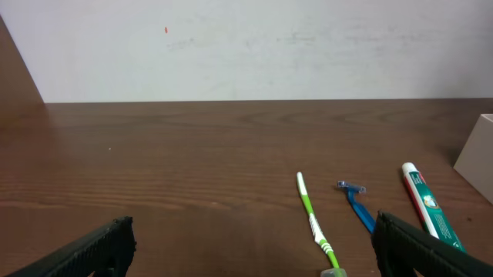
Distance from the fingertips to the green label: eleven inches.
The left-right offset of the toothbrush at (320, 241) with respect to the end effector is three inches right.
Centering the tool tip on the teal Colgate toothpaste tube calls for a sideways translation of eight inches right.
